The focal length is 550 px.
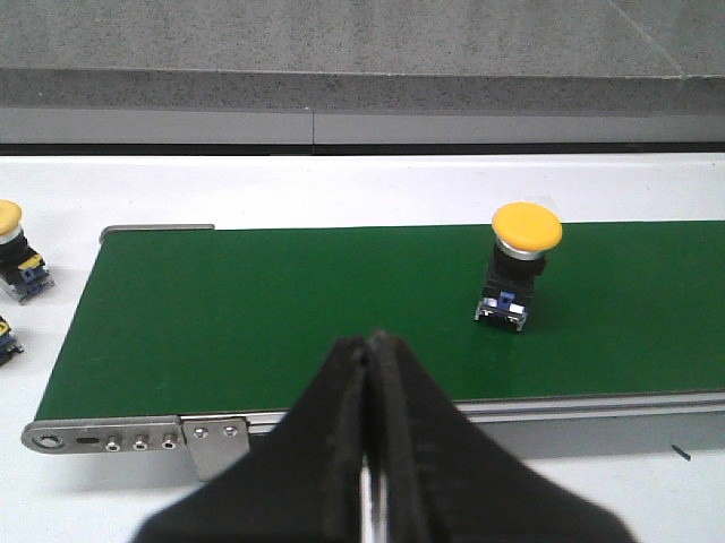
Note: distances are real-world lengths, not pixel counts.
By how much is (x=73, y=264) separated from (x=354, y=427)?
1.479 feet

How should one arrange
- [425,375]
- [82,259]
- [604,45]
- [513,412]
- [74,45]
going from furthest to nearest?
[604,45] → [74,45] → [82,259] → [513,412] → [425,375]

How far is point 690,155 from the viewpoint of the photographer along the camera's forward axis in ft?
2.055

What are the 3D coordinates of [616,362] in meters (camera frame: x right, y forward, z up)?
(0.150, 0.332, -0.069)

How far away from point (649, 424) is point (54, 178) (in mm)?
554

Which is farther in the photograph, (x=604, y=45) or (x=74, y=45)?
(x=604, y=45)

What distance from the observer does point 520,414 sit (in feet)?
1.041

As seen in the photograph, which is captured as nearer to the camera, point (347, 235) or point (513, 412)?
point (513, 412)

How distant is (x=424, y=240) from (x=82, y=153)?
0.390 metres

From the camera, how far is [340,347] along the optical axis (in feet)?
0.344

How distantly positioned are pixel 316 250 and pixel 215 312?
3.28 inches

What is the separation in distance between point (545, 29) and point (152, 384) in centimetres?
55.7

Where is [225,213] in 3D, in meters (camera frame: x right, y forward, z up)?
(-0.129, 0.520, 0.031)

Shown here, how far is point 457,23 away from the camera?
25.05 inches

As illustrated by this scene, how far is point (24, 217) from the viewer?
0.503 m

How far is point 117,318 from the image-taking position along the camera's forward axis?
342 millimetres

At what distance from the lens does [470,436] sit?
7.6 cm

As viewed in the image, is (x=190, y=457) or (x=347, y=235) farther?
(x=347, y=235)

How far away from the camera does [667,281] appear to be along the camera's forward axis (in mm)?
380

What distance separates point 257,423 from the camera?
303 millimetres

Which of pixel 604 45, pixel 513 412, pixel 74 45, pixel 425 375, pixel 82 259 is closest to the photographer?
pixel 425 375

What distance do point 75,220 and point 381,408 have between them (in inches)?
19.29

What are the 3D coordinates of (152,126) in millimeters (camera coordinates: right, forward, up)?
(-215, 569, 123)
